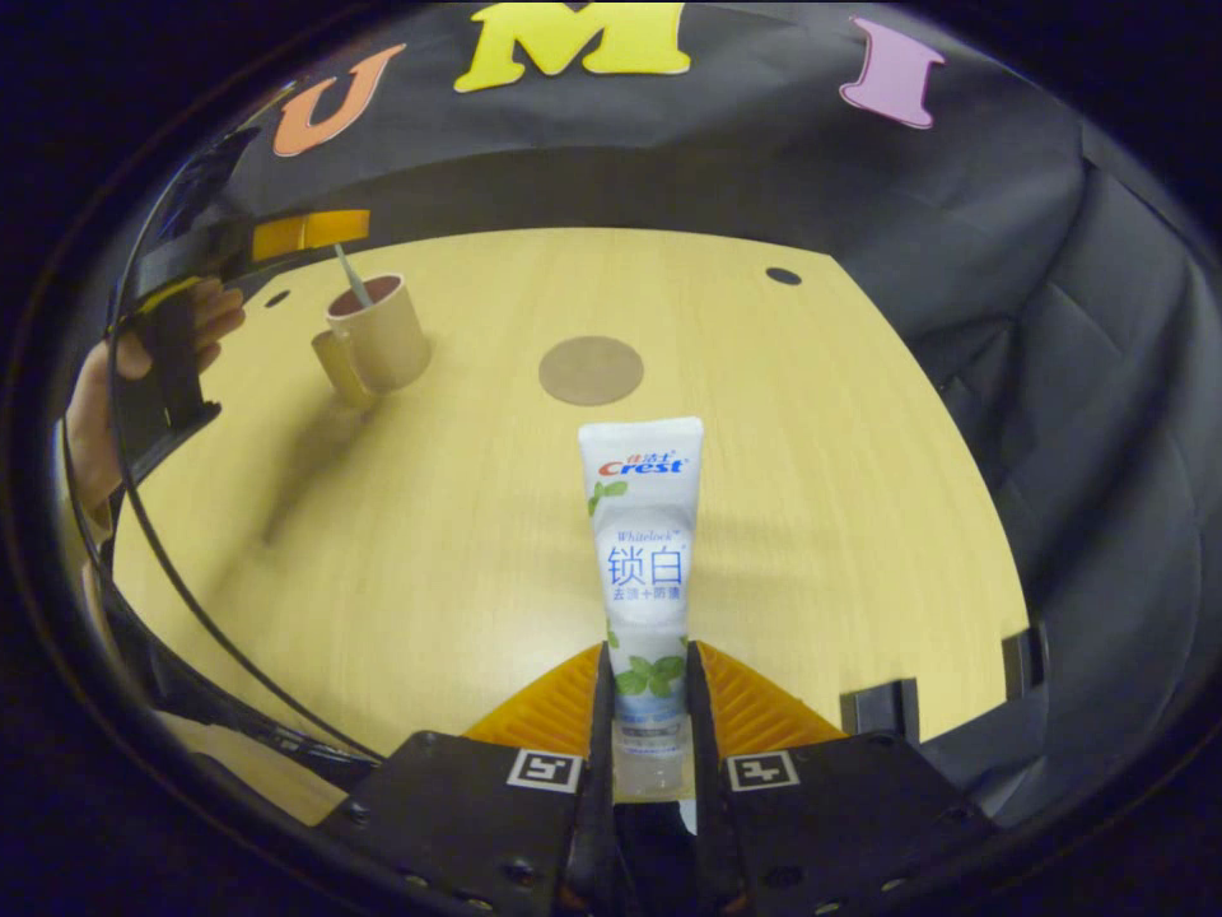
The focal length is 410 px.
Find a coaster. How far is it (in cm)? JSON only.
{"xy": [589, 373], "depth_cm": 30.6}
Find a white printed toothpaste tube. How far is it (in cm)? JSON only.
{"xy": [640, 456], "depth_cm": 12.4}
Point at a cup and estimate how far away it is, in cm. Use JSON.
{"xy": [381, 335], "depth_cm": 24.5}
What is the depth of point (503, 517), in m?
0.23
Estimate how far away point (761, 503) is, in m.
0.25
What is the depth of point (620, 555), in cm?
12.1
